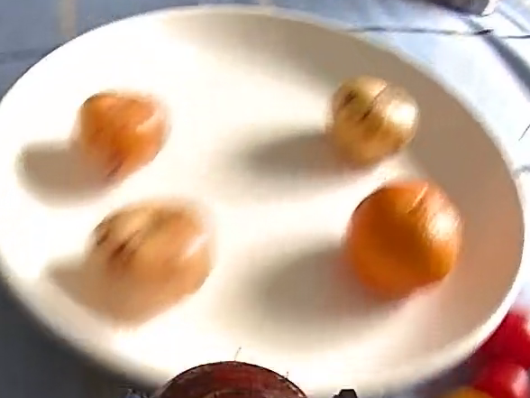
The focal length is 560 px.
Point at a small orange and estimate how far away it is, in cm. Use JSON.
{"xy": [404, 234], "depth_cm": 20.5}
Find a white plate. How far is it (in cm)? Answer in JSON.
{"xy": [243, 83], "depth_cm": 31.4}
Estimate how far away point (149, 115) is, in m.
0.239
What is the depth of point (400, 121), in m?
0.258
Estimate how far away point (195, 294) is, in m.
0.222
